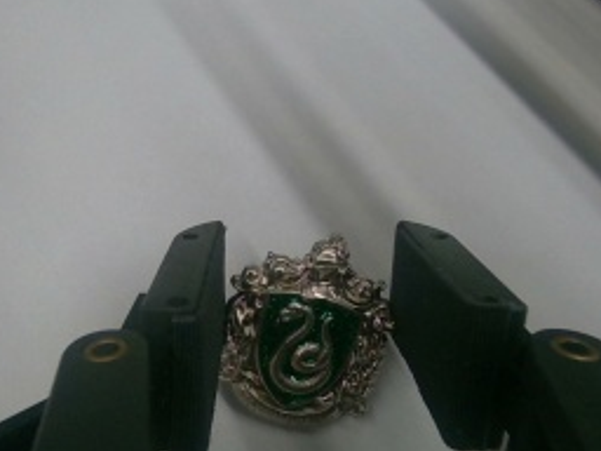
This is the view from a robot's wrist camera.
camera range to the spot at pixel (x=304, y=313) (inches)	3.3
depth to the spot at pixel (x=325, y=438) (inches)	4.2
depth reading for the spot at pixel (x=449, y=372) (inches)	3.0
